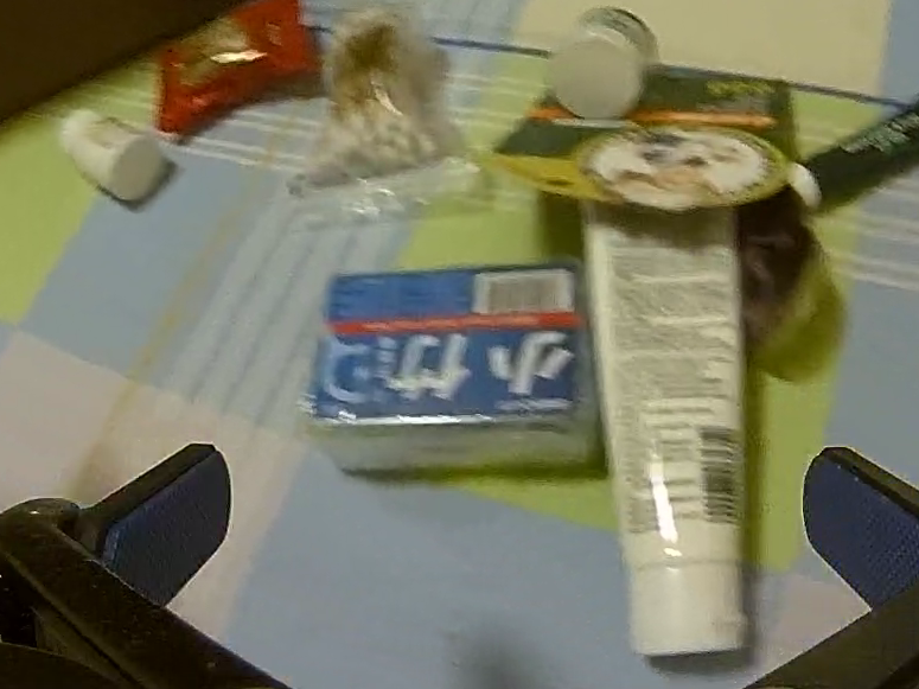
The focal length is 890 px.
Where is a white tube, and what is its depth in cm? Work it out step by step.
Location: (667, 280)
Endpoints: (605, 431), (742, 422)
Span in pixels = sqrt((742 - 605)**2 + (431 - 422)**2) = 137 px
Actual span ~ 3.6 cm
Depth = focal length * actual span / span in pixels = 890 * 3.6 / 137 = 23.4 cm
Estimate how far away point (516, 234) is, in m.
0.30
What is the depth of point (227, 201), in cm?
33.4
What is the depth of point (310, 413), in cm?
24.2
